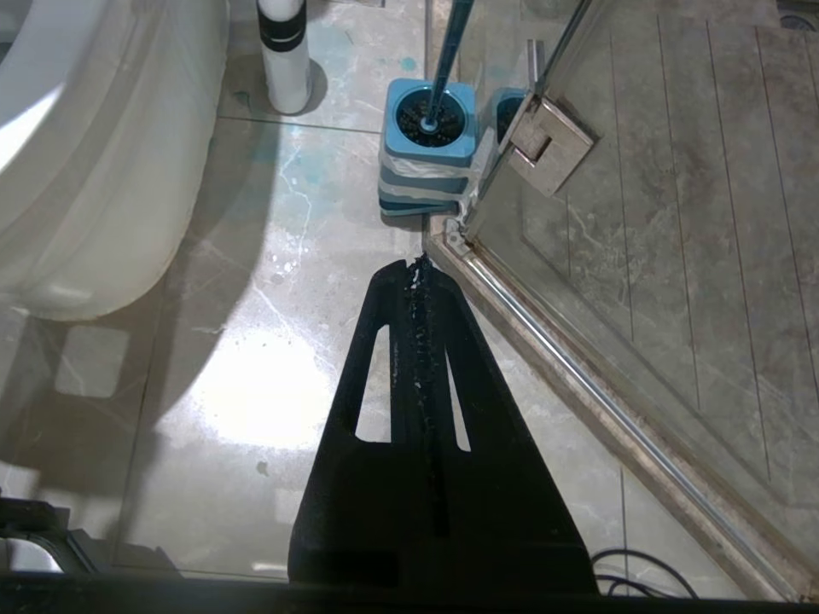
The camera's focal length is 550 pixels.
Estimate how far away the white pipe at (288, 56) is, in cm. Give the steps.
Actual span ~ 5.9 cm
Opposite edges: (262, 58), (308, 55)
Span in pixels = sqrt((308 - 262)**2 + (58 - 55)**2) = 46 px
Distance = focal length * actual span / span in pixels = 550 * 5.9 / 46 = 70.5 cm
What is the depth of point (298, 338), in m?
0.708
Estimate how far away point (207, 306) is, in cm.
71.2
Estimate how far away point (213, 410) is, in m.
0.671
